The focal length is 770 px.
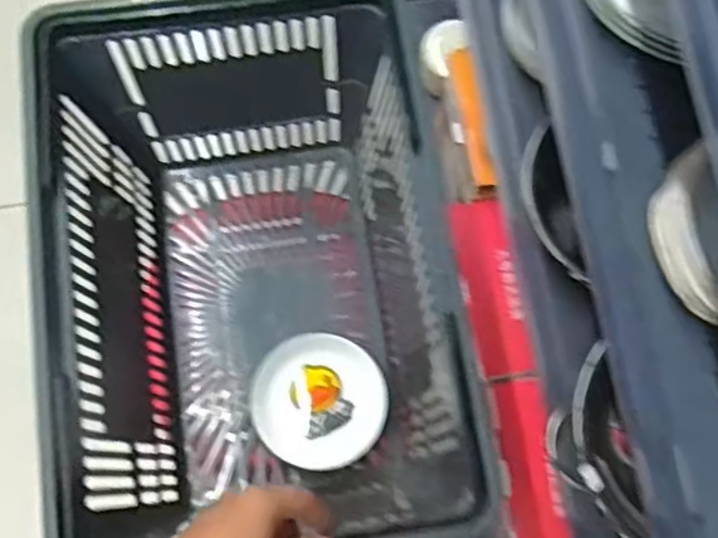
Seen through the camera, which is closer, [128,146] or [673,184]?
[673,184]

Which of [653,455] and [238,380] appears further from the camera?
[238,380]

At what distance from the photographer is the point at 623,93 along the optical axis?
2.124ft

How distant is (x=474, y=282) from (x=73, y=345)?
0.55 m

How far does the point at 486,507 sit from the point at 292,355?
0.894ft

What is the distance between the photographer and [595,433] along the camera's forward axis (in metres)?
0.73

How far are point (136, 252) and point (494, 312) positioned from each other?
17.90 inches

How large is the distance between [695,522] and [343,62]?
49.3 centimetres

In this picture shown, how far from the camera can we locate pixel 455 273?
1.01m

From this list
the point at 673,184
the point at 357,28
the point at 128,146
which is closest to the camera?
the point at 673,184

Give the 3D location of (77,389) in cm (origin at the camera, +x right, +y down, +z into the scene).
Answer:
(-21.2, 9.0, 58.8)

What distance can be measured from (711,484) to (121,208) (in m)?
0.59

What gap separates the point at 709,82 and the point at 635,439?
30.9 cm

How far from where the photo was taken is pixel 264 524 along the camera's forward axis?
0.43m

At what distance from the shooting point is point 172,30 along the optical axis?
0.68 meters

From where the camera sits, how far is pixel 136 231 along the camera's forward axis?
80.3 cm

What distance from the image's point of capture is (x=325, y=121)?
2.742 feet

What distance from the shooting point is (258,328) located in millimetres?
819

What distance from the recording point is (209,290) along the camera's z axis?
86.5 cm

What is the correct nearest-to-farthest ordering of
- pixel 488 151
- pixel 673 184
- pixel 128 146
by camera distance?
pixel 673 184 < pixel 128 146 < pixel 488 151

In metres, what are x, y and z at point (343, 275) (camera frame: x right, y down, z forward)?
(-0.016, 0.007, 0.819)

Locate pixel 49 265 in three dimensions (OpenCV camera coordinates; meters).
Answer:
(-0.238, -0.002, 0.602)

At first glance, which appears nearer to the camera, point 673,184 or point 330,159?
point 673,184
